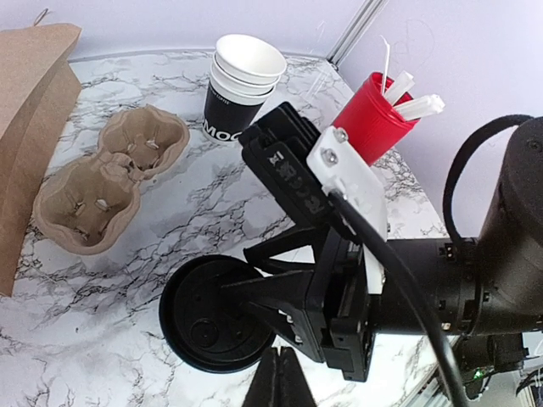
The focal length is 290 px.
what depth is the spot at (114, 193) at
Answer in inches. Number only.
11.2
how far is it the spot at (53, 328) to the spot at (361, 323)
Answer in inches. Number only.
11.4
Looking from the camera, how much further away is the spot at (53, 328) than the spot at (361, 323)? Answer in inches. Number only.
3.8
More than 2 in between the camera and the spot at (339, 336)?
yes
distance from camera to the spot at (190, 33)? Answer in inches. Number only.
19.0
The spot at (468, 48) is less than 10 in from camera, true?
no
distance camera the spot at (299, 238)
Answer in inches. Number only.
7.5
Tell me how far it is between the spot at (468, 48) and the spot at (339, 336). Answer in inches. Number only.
25.4
